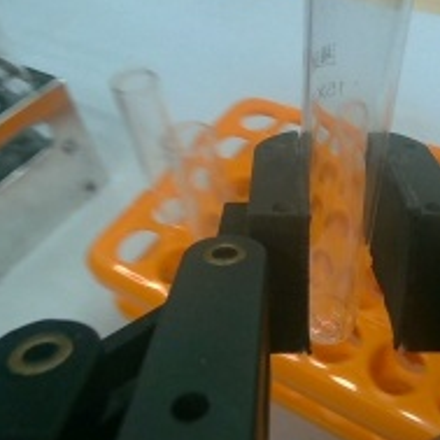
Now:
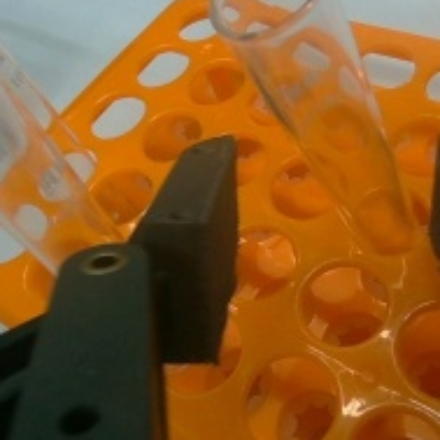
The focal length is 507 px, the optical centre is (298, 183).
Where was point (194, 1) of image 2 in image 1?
[249, 103]
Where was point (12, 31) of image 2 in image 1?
[83, 110]
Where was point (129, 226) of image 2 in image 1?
hidden
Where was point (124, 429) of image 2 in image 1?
on the gripper
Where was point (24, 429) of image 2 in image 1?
on the gripper
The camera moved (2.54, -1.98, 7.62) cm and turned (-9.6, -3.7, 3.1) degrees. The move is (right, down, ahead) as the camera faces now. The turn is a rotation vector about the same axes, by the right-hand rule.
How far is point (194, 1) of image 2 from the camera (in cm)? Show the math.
Match in image 1: (249, 103)
Lens distortion: small
Corrected for the turn = (249, 103) rotated by (9.6, 3.7, -3.1) degrees = (274, 15)
Parallax in x = 274 - 194 = 80 px
Pixels from centre = 274 - 298 = -24 px
Depth = (focal length × move right - pixels from centre × move ahead) / parallax = (507 × 2.54 - (-24) × 7.62) / 80 = (1287.78 - (-182.88)) / 80 = 1470.66 / 80 = 18.4 cm
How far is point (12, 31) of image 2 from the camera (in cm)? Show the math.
Match in image 1: (83, 110)
Lens distortion: small
Corrected for the turn = (83, 110) rotated by (9.6, 3.7, -3.1) degrees = (108, 35)
Parallax in x = 108 - 12 = 96 px
Pixels from centre = 108 - 298 = -190 px
Depth = (focal length × move right - pixels from centre × move ahead) / parallax = (507 × 2.54 - (-190) × 7.62) / 96 = (1287.78 - (-1447.8)) / 96 = 2735.58 / 96 = 28.5 cm
